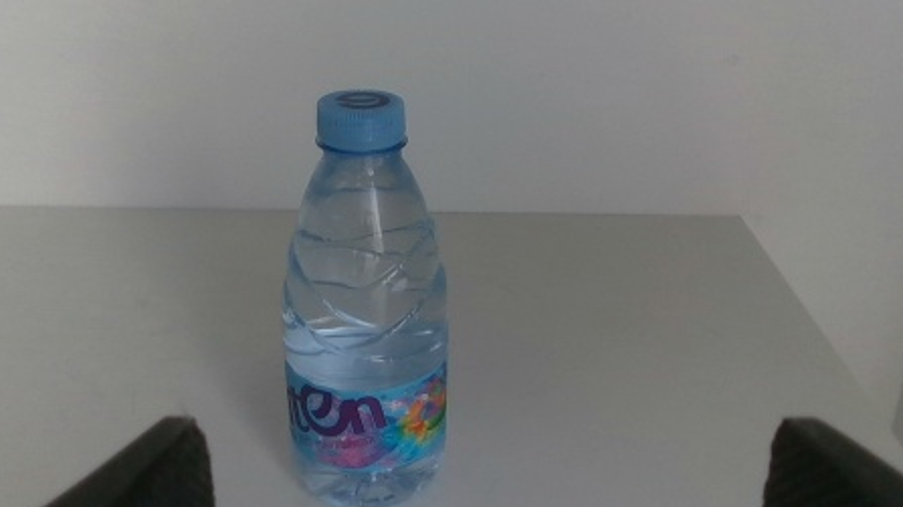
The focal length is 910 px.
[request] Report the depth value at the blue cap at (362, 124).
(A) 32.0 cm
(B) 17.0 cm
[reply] A
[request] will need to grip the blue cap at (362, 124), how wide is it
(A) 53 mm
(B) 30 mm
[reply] B
